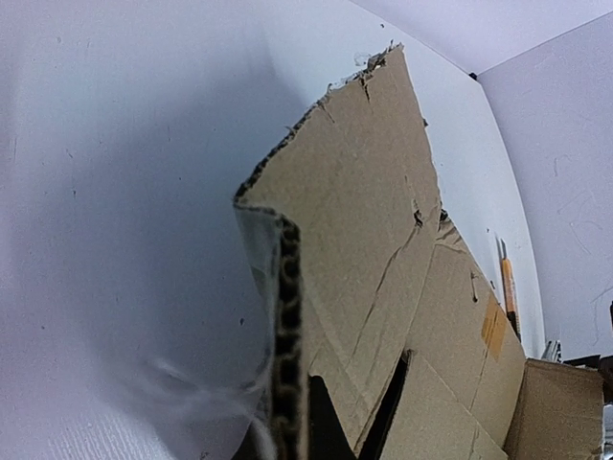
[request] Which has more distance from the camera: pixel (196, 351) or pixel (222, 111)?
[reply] pixel (222, 111)
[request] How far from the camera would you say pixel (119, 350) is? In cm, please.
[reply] 14.6 cm
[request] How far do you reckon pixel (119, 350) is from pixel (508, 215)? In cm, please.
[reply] 67.1 cm
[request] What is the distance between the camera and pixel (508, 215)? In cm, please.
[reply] 56.4 cm
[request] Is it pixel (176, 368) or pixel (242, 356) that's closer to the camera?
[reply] pixel (176, 368)
